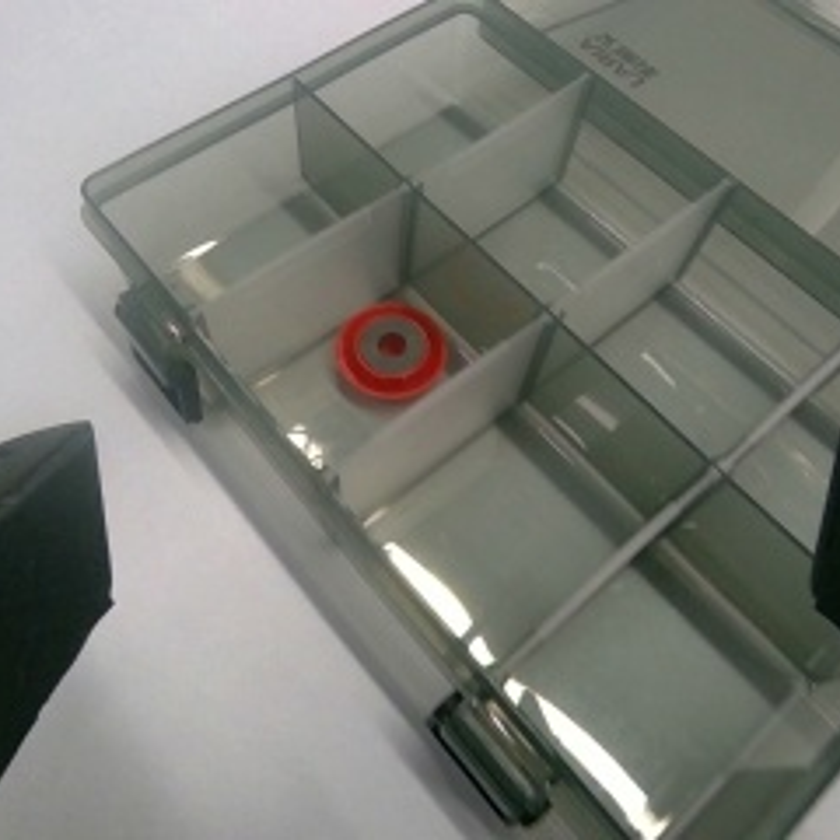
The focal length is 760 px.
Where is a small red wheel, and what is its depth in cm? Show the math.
Pixel: (390, 341)
Edges: (337, 351), (446, 351)
Size in the image = 446 - 337 = 109 px
True size ≈ 2.9 cm
Depth = focal length × true size / size in the image = 760 × 2.9 / 109 = 20.2 cm
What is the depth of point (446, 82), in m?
0.252
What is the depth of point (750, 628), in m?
0.178
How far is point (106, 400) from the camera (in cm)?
20.2
